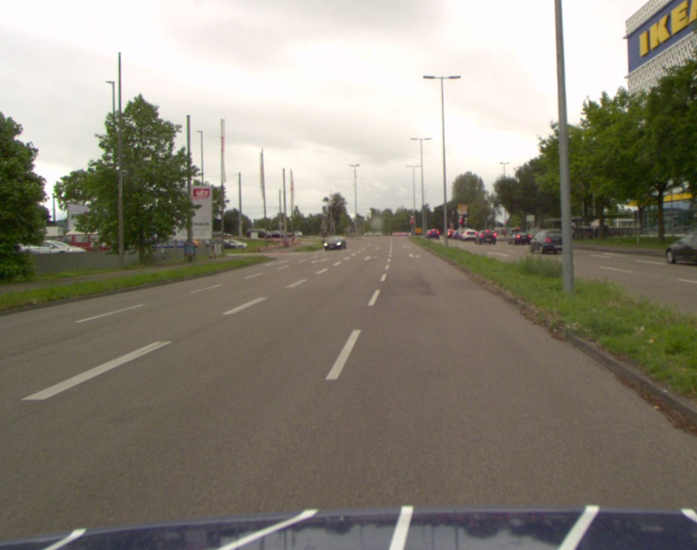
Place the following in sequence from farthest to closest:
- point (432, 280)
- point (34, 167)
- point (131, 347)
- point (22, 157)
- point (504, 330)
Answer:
point (34, 167) → point (22, 157) → point (432, 280) → point (131, 347) → point (504, 330)

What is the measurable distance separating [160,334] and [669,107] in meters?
31.2

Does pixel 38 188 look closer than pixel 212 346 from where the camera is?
No

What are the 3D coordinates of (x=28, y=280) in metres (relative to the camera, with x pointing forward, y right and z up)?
(22.70, -12.10, -0.12)

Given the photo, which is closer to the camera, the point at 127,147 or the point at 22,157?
the point at 22,157

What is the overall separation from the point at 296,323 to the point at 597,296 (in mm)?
5674

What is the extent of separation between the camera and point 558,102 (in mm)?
9943

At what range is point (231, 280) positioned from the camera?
23.8 m

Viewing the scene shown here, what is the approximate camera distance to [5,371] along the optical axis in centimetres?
816

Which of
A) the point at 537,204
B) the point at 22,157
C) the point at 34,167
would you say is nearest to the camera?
the point at 22,157

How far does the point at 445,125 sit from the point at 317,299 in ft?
85.5

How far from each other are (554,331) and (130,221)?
29.1 m

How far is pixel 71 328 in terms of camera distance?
12074mm

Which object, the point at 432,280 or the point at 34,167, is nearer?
the point at 432,280

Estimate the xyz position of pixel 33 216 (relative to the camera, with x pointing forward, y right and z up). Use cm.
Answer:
(2123, -1123, 221)

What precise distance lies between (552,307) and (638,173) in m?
33.1

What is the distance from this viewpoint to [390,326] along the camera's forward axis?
9851 millimetres

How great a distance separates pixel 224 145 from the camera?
149 ft

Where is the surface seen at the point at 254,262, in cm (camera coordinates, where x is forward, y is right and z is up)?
(3557, -571, 92)

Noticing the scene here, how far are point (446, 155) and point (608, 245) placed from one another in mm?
16776

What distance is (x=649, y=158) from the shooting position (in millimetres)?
32028

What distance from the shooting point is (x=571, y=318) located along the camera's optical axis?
8.05 meters

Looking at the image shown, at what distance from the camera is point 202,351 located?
865cm
